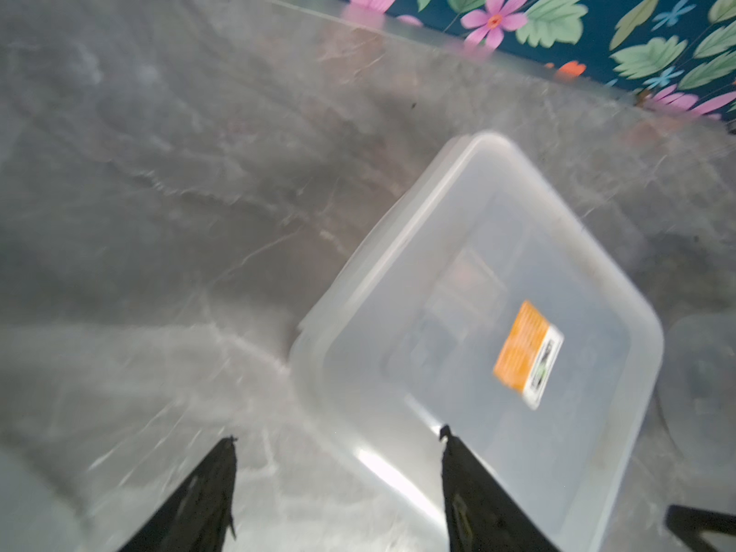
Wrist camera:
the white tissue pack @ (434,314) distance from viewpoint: no white tissue pack in this image
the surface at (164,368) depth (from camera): 16.4 cm
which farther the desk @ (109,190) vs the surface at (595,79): the surface at (595,79)
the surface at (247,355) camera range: 18.2 cm
